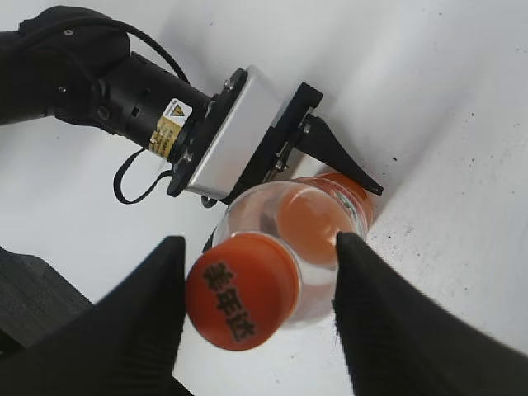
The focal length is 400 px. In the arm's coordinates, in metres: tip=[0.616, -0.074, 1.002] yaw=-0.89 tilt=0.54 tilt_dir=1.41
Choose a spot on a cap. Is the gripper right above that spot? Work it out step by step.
Cap: pixel (241, 290)
Where the gripper would land: (261, 267)
Offset right in the image ≈ 0.000 m
Offset up in the image ≈ -0.003 m
Image right, in the arm's axes = (cos(yaw), sin(yaw)) = (cos(-0.89), sin(-0.89)) = (0.629, -0.777)
Image up, in the arm's axes = (-sin(yaw), cos(yaw)) = (0.777, 0.629)
Move = offset right × image right + offset up × image up = 0.000 × (0.629, -0.777) + (-0.003) × (0.777, 0.629) = (-0.002, -0.002) m
New position = tip + move = (0.616, -0.074) + (-0.002, -0.002) = (0.614, -0.076) m
Distance to move = √((-0.002)² + (-0.002)²) = 0.003 m
Lined up (within 0.02 m)? 0.003 < 0.02, so yes
